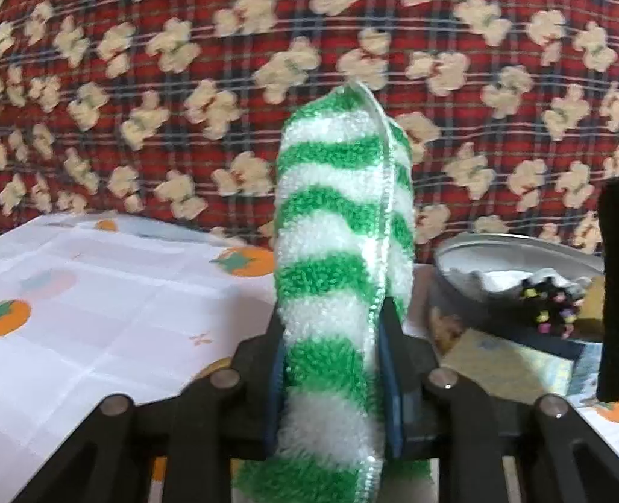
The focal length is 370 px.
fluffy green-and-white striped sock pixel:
[342, 238]
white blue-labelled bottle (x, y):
Not in the image.
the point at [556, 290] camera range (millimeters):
229
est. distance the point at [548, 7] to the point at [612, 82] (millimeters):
150
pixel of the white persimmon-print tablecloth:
[43, 346]
